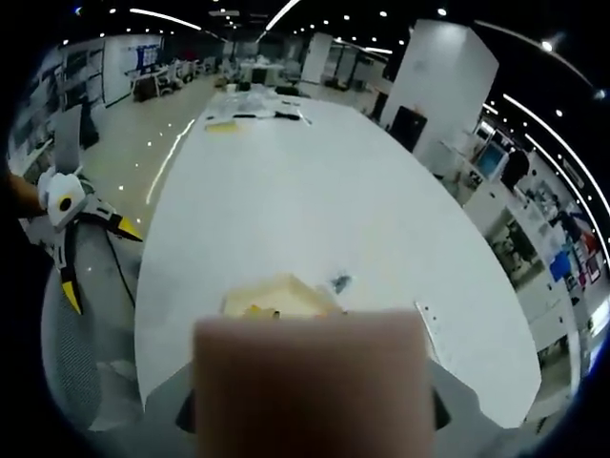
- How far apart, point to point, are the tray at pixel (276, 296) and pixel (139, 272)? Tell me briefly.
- 28.8 cm or so.
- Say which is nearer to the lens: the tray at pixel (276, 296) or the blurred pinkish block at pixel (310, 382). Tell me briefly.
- Going with the blurred pinkish block.
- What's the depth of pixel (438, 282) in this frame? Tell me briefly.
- Pixel (438, 282) sits about 43.8 cm away.
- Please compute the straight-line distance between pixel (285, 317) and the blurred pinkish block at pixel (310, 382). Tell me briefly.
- 28.3 cm or so.
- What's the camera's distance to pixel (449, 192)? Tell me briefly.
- Close to 208.9 cm.
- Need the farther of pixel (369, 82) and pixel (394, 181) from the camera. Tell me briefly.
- I think pixel (369, 82).
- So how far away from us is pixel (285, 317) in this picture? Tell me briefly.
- Estimated at 31.1 cm.
